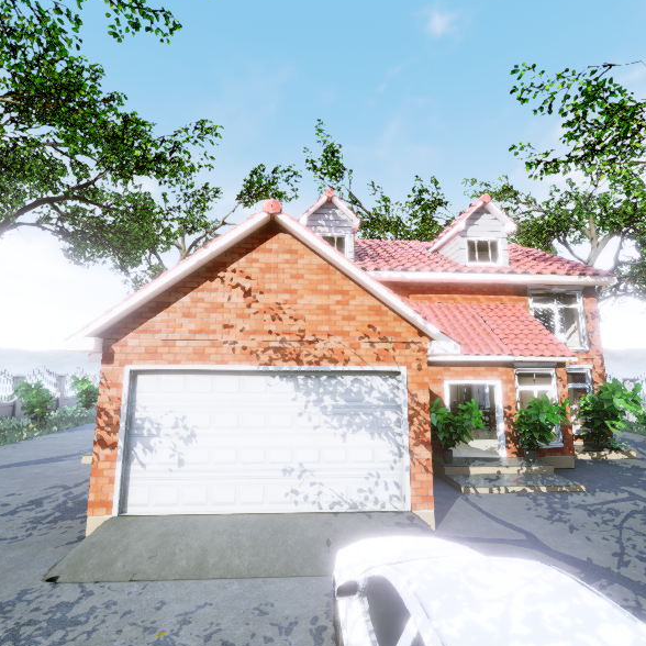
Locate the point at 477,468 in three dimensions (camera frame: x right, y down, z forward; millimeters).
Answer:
(4074, 3852, 9487)

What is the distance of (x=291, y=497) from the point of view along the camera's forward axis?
633 cm

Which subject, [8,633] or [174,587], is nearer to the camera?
[8,633]

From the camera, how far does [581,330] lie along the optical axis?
538 inches

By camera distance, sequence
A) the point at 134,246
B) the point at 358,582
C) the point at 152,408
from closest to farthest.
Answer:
the point at 358,582, the point at 152,408, the point at 134,246

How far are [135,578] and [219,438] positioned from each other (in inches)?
87.1

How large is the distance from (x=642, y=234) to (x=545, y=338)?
1618cm

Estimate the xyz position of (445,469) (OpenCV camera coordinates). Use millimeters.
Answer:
(3211, 3858, 9407)

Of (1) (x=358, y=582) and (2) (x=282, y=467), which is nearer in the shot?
(1) (x=358, y=582)

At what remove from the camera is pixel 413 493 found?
6.42m

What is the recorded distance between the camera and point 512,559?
2.73 metres

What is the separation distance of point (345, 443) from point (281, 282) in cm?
324

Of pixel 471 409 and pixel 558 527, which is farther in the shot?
pixel 471 409

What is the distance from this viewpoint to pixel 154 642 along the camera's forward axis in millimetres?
3649

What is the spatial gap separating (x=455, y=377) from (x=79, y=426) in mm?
17942

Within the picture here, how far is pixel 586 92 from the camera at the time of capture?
9.53 metres

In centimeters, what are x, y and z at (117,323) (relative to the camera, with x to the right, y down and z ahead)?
(-380, 1, 636)

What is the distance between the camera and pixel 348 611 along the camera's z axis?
298 cm

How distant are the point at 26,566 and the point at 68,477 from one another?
4886mm

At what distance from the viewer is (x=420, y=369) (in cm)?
675

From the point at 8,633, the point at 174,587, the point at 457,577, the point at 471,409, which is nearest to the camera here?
the point at 457,577

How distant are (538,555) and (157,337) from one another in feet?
23.8

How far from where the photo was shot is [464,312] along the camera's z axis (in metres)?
12.7
